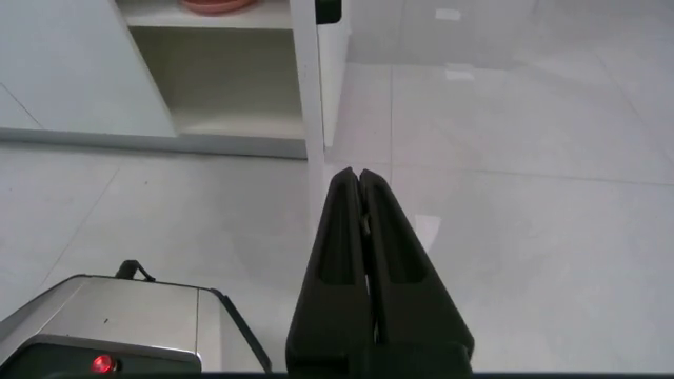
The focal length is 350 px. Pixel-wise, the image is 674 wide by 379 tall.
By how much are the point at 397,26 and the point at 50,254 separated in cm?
116.8

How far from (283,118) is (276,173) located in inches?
5.81

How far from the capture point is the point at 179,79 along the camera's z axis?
0.99 m

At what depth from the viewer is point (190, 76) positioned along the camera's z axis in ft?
3.25

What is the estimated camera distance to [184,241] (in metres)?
0.80

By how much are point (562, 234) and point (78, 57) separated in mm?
1137

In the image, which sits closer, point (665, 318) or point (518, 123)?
point (665, 318)

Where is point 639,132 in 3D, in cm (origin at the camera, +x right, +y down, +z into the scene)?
(85.9, -15.8, 95.4)

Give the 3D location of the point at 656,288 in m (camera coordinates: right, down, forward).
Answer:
(0.674, 0.215, 0.709)

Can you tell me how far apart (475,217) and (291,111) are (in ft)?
1.74

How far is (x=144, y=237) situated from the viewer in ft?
2.67

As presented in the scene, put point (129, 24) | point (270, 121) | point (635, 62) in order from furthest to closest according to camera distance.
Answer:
point (635, 62) → point (270, 121) → point (129, 24)

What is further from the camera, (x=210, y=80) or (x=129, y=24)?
(x=210, y=80)

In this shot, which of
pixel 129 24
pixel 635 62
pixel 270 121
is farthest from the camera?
pixel 635 62

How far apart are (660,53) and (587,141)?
1.840ft

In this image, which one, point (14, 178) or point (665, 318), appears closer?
point (665, 318)

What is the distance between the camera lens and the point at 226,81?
965mm

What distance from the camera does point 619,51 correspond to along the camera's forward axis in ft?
3.83

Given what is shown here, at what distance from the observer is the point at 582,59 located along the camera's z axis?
1.15 m

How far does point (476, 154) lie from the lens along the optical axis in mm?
932

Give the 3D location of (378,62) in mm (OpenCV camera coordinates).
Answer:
(146, -444, 1203)

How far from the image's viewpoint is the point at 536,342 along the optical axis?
65.9 centimetres

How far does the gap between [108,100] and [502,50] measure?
1178 mm
